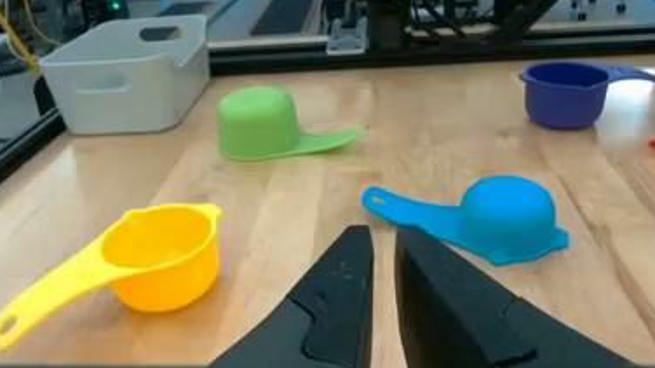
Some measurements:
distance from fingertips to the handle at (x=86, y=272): 25.9 centimeters
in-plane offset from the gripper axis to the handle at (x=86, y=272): left 14.9 centimeters; down 11.1 centimeters
